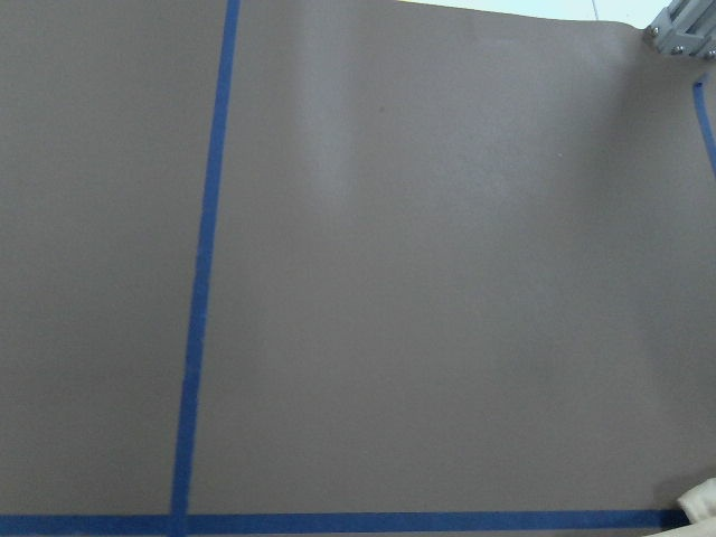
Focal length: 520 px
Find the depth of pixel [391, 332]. Depth: 335 mm.
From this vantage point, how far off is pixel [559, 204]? I'd say 389 mm.
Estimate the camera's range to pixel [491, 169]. Around 393 mm.
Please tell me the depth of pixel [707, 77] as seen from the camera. Roughly 458 mm from the viewpoint.
